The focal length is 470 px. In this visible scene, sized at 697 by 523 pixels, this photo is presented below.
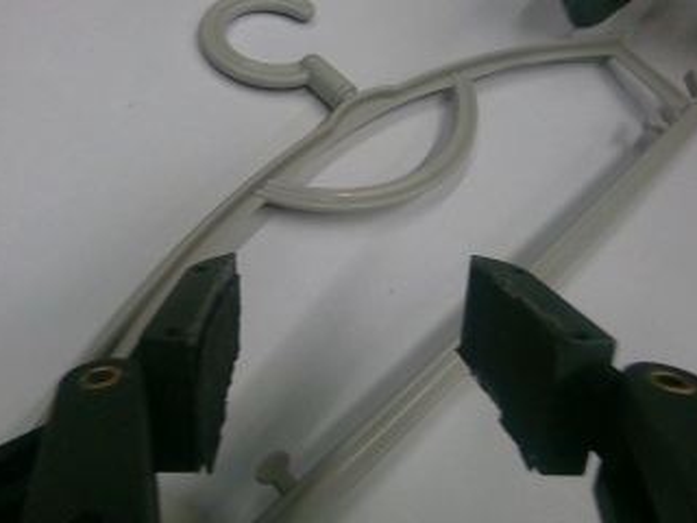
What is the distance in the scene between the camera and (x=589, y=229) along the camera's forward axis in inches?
8.42

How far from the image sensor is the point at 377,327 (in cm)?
16.9

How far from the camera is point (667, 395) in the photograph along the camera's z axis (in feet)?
0.22

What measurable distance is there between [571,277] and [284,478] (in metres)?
0.14

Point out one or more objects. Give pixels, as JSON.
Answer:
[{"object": "hanger", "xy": [362, 197]}]

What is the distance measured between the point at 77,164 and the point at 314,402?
0.409 feet

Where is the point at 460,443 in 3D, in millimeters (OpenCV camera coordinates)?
(36, 60, 158)

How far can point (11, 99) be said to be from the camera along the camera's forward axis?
0.584ft

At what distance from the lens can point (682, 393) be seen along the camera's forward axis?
0.07 meters

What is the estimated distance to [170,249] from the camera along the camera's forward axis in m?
0.16

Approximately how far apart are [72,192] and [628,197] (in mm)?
239

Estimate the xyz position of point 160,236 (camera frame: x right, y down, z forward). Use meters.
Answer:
(-0.068, -0.009, 0.165)

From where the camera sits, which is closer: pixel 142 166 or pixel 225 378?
pixel 225 378

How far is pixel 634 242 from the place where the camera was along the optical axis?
0.22m

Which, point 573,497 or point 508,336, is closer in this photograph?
point 508,336

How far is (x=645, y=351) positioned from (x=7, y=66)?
28.2 cm

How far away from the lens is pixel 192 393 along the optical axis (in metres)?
0.07

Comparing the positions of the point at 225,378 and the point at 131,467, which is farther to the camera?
the point at 225,378
